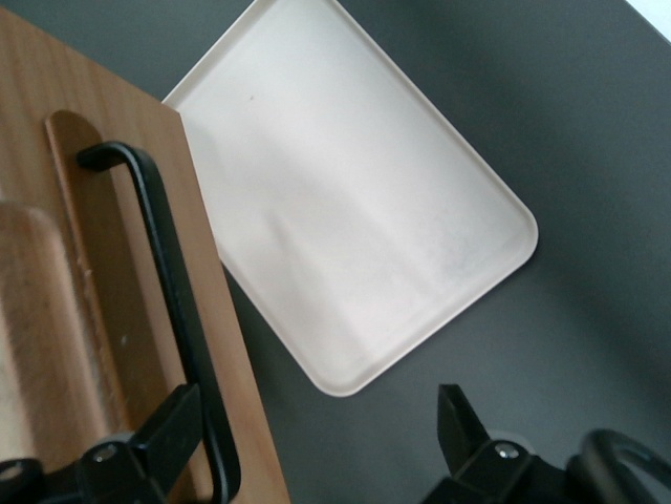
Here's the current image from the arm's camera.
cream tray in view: Y
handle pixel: <169, 285>
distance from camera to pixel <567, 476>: 0.09 m
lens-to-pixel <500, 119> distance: 0.37 m
